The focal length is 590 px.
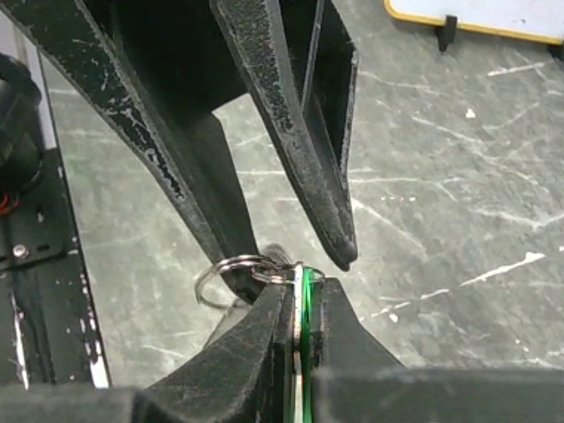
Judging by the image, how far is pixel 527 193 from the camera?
0.607m

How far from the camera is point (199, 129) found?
17.1 cm

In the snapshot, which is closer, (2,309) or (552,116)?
(2,309)

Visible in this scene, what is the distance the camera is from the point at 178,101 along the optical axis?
0.169 m

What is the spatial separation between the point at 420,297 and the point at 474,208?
11.8 centimetres

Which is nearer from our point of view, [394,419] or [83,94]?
[394,419]

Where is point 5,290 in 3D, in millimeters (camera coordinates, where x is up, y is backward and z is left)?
(-69, -529, 240)

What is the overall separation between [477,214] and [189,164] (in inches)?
19.59

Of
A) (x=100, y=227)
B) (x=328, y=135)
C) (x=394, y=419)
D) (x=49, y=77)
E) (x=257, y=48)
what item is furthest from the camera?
(x=49, y=77)

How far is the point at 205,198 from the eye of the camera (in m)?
0.149

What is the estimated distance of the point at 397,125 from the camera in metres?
0.635

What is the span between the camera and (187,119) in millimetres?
168

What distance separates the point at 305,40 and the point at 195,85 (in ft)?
0.126

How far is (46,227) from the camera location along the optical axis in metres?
0.553

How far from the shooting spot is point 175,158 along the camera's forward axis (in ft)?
0.483

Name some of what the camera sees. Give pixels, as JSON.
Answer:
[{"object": "silvery keyring", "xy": [229, 272]}, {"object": "green key", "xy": [306, 305]}]

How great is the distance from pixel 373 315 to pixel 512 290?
0.475 ft

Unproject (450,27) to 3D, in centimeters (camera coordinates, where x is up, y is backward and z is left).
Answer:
(21.2, -65.8, -19.4)
